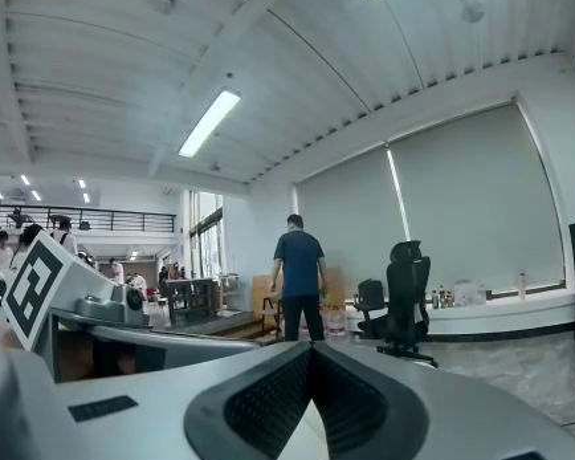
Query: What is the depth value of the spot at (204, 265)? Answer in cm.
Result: About 538.9 centimeters.
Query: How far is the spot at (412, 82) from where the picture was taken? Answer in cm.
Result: About 173.7 centimeters.
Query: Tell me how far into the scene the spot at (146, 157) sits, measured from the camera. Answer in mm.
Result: About 2703 millimeters.
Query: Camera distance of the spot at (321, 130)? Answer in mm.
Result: About 2717 millimeters.
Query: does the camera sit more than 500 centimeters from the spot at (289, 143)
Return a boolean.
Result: False
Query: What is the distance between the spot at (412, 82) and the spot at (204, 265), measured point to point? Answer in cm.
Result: About 584.6 centimeters.
